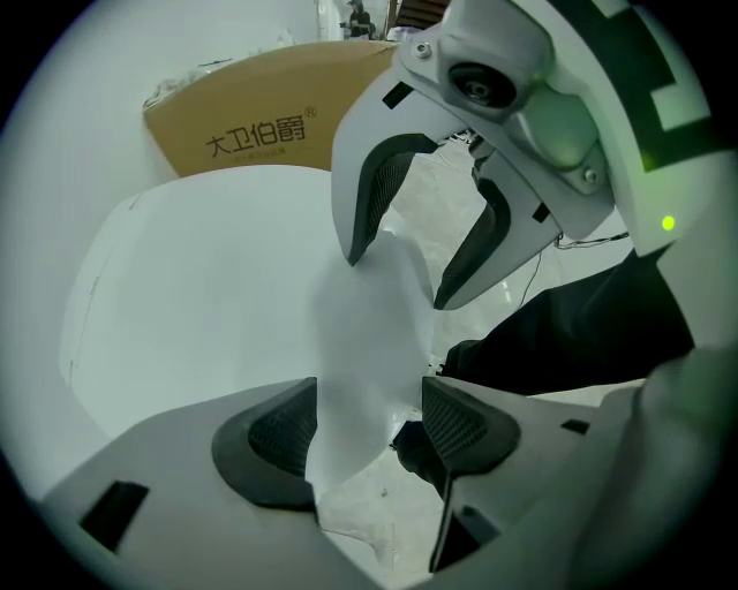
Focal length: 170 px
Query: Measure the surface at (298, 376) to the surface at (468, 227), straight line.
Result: 96.0 centimetres
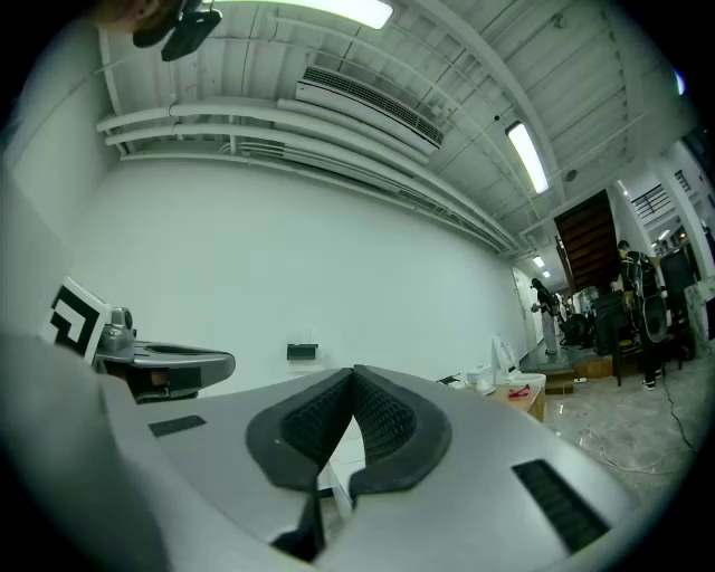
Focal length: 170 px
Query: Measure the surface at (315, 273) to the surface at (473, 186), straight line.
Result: 241.9 centimetres
